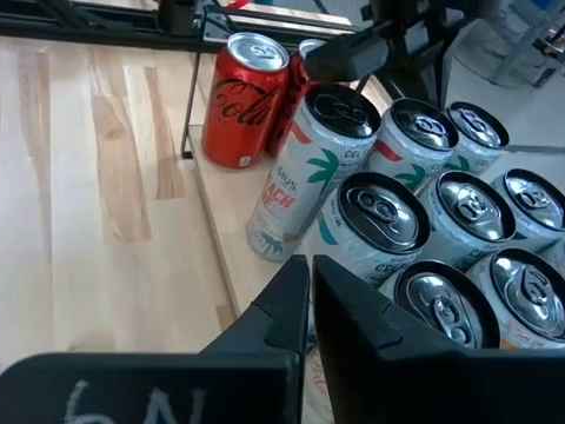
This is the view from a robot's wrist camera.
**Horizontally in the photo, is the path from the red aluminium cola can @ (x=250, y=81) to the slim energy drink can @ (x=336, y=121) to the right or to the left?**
right

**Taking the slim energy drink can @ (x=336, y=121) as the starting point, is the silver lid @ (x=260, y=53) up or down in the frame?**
up

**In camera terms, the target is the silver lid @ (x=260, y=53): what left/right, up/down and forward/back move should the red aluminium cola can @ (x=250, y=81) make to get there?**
right: 0.8 cm, up: 2.7 cm and forward: 0.9 cm

